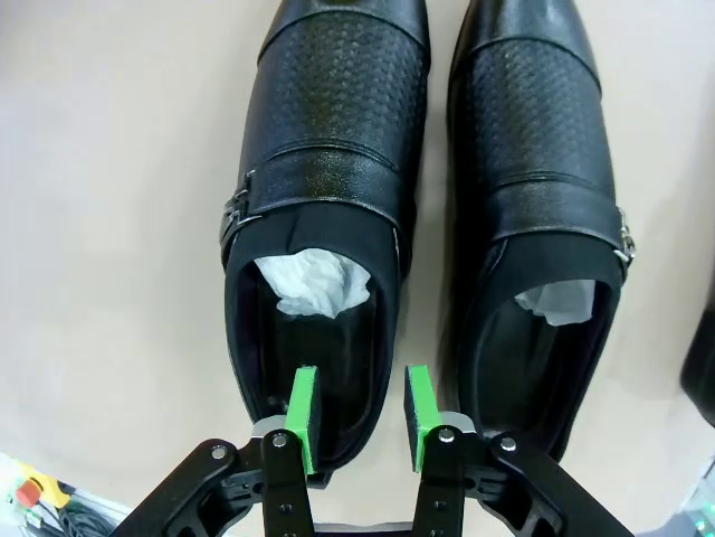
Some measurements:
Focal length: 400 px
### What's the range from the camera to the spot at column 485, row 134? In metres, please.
0.161 m

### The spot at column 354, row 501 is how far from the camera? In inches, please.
11.3 in

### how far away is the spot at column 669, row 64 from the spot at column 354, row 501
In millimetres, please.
399 mm

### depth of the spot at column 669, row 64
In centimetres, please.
18.8 cm

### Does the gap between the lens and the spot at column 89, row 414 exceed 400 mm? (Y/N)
N

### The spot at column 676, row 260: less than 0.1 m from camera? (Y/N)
N

